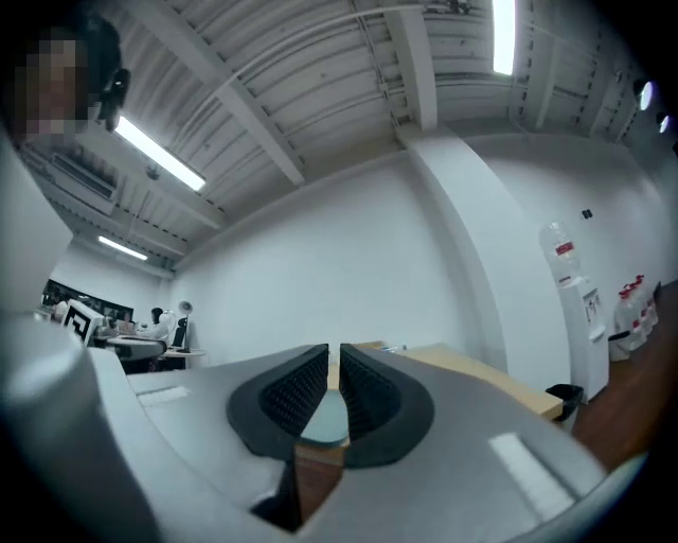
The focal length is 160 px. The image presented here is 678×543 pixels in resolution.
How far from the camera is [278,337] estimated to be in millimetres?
1427

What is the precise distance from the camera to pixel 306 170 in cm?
183.7

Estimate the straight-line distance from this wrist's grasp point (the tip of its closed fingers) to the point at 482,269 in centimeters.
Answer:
101.1

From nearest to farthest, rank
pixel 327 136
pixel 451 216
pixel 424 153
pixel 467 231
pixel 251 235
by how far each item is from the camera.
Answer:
pixel 467 231 < pixel 451 216 < pixel 424 153 < pixel 327 136 < pixel 251 235

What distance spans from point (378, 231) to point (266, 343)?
1522 millimetres

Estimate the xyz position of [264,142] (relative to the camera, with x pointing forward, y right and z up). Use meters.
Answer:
(1.254, -0.714, 1.216)

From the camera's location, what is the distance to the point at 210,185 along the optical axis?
1.81 m

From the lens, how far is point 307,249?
1556mm

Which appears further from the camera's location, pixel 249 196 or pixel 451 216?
pixel 249 196

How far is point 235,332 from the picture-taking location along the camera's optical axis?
5.590 feet

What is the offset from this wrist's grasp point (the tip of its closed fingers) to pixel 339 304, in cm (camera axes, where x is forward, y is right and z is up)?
(114.9, 2.5, -25.2)

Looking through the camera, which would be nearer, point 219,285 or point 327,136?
point 327,136

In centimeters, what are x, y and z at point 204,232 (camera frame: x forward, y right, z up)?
(276.2, -277.8, 71.3)

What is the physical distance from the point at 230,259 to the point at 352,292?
77.62 inches

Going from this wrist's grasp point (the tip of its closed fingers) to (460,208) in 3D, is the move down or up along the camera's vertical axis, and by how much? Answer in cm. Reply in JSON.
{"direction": "up", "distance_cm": 42.8}

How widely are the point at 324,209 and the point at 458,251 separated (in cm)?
128.1

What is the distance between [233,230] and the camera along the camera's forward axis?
2351mm

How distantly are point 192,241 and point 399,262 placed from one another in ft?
13.92

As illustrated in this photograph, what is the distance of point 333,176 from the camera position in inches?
64.33

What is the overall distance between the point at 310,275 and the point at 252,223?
4.610 ft

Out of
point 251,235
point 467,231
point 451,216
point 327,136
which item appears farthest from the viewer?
point 251,235

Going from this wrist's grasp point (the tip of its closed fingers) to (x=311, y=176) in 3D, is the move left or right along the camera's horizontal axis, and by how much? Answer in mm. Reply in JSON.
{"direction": "left", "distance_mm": 294}

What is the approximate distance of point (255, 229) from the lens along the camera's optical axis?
206.3 centimetres

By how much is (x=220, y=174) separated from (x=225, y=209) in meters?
0.73

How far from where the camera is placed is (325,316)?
128.0 cm

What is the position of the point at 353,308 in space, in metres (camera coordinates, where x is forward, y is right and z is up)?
(1.198, 0.123, -0.317)

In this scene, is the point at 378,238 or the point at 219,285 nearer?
the point at 378,238
